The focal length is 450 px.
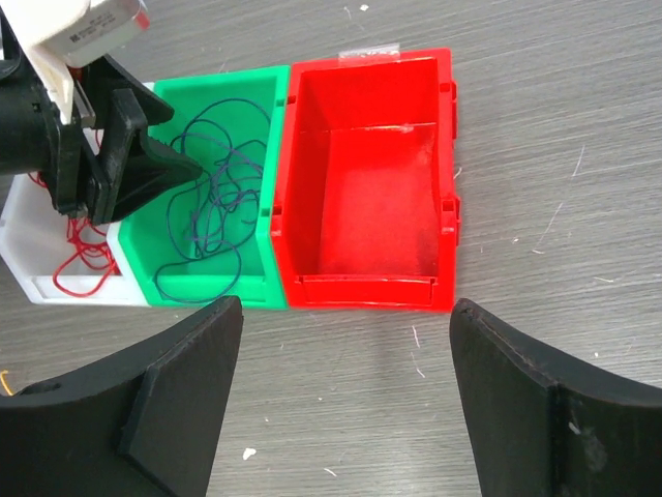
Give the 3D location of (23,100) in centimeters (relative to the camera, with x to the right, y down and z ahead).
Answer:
(-15.1, -7.2, 22.6)

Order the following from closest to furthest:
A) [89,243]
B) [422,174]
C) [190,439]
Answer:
1. [190,439]
2. [422,174]
3. [89,243]

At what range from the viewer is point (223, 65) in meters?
0.476

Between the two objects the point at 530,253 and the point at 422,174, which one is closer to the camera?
the point at 530,253

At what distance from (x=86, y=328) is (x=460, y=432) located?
33.7 cm

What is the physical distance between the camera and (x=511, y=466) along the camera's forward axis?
92 millimetres

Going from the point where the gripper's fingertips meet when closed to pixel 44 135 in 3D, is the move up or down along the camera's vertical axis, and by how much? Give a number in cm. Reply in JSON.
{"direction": "up", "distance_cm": 7.8}

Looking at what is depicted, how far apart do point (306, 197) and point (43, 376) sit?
0.293 metres

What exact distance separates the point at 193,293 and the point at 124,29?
0.196 meters

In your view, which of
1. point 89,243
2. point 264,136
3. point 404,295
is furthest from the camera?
point 89,243

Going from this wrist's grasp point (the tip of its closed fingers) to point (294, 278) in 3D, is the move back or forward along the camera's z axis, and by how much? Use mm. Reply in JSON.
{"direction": "forward", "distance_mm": 169}

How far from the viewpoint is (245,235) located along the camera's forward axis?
1.301 ft

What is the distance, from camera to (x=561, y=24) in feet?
1.256

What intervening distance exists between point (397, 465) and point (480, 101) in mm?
298

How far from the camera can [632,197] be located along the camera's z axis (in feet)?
1.048

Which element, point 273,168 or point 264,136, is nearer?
point 273,168

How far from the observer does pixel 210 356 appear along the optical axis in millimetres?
119

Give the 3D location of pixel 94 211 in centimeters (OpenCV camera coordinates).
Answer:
(-14.2, -2.2, 27.5)

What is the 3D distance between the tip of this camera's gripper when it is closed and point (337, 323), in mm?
206

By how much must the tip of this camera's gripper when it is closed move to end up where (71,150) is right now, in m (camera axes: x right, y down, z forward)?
(-0.136, -0.070, 0.085)

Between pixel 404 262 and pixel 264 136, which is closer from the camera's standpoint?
pixel 404 262

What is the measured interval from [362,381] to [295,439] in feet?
0.216

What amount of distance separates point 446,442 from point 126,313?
0.293 metres

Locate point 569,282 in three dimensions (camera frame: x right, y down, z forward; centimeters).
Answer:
(17.2, 2.4, 31.3)

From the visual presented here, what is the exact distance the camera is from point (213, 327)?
0.122m

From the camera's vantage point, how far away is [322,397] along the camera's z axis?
0.336m

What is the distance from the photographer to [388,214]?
0.367 meters
